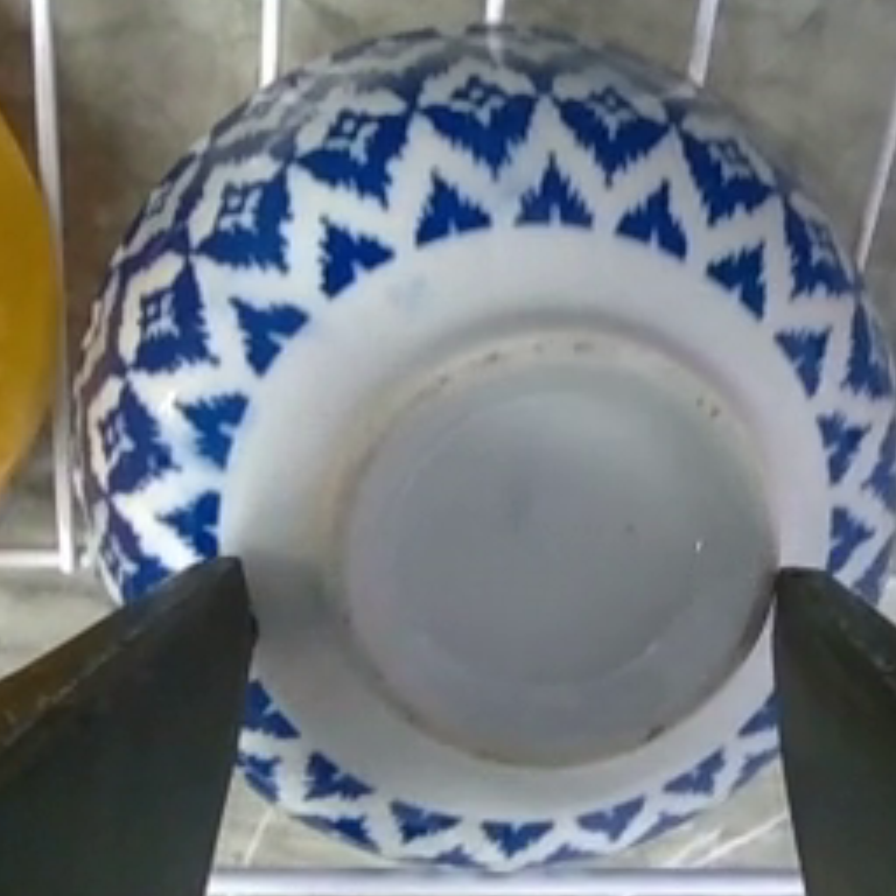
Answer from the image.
For the patterned bowl at <481, 341>, the width is 7.9 cm.
